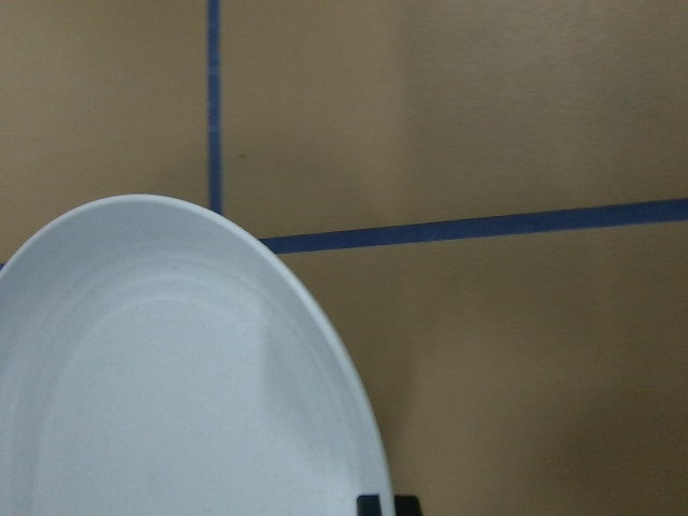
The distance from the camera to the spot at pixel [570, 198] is 9.3 inches.
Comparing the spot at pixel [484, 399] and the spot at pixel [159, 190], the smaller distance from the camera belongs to the spot at pixel [484, 399].
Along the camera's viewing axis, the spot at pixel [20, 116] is 14.6 inches out.
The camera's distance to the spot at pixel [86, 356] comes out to 8.6 inches.
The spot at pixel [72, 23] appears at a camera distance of 14.1 inches.
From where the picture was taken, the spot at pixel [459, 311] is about 9.9 inches away.
